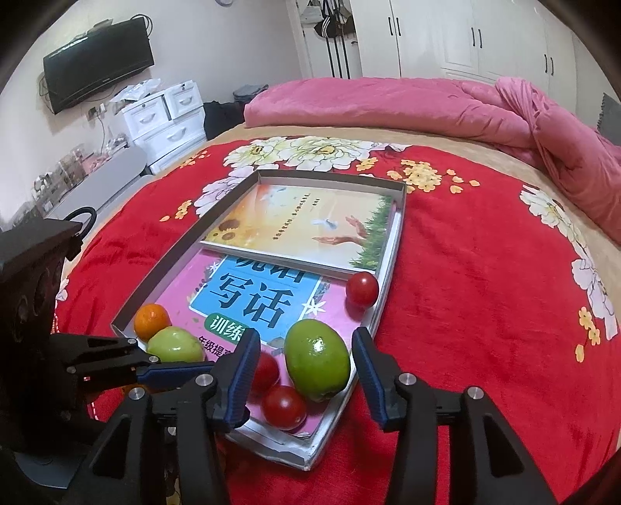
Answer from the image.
- From the surface at x=217, y=134, how far is the green mango located at x=317, y=359?
- Roughly 170.5 centimeters in a straight line.
- From the surface at x=181, y=234, how far is the surface at x=437, y=239?
- Roughly 31.8 centimeters in a straight line.
- From the surface at x=366, y=359, how far is the surface at x=349, y=421?
- Roughly 7.3 centimeters in a straight line.
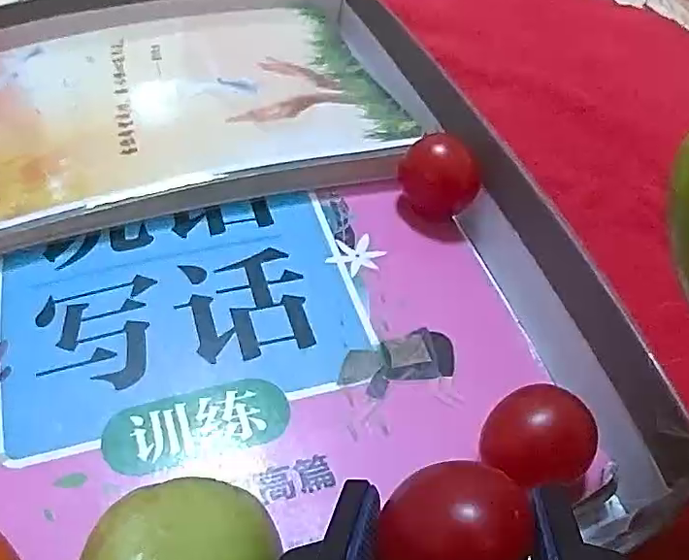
- From the surface at x=661, y=487, how far is the round glossy red tomato located at x=450, y=536?
- Roughly 8.0 centimeters in a straight line.
- From the shallow grey cardboard tray located at x=570, y=253, how far is the surface at x=617, y=144?
- Roughly 12.2 centimeters in a straight line.
- From the surface at x=91, y=490, how far is the surface at x=470, y=290?
- Roughly 13.1 centimeters in a straight line.
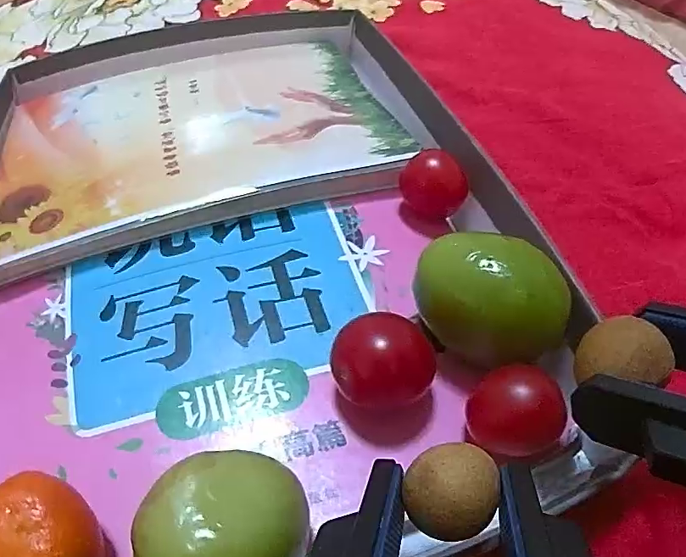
- From the small round brown fruit located at x=450, y=502, how far is the surface at x=639, y=241?
- Roughly 18.6 centimeters in a straight line.
- From the surface at x=204, y=383, how far is the red floral bedspread located at x=637, y=161?
- Roughly 25.3 centimeters in a straight line.
- From the surface at x=84, y=450, how far is the surface at x=445, y=392?
- Roughly 12.2 centimeters in a straight line.
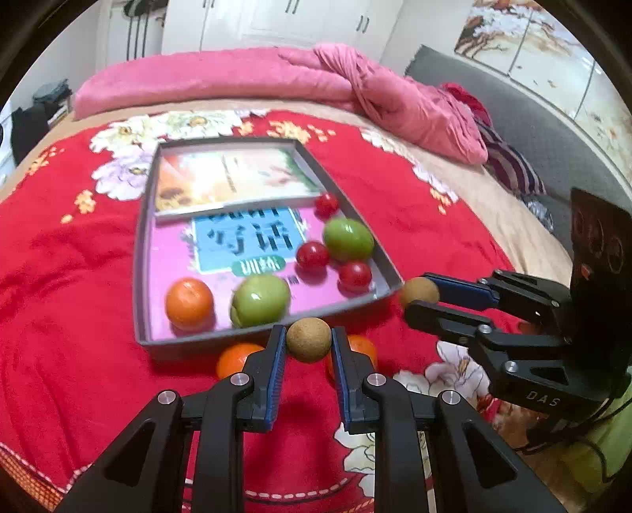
- From the small brown kiwi located at x=308, y=339, how far is the rolled pink quilt located at x=277, y=79?
- Roughly 74.6 centimeters in a straight line.
- From the surface at x=409, y=165, how far is the grey tray located at x=143, y=276?
- Roughly 49.3 centimeters in a straight line.
- From the surface at x=415, y=252, how far is the surface at x=380, y=352?
- Roughly 15.1 centimeters in a straight line.
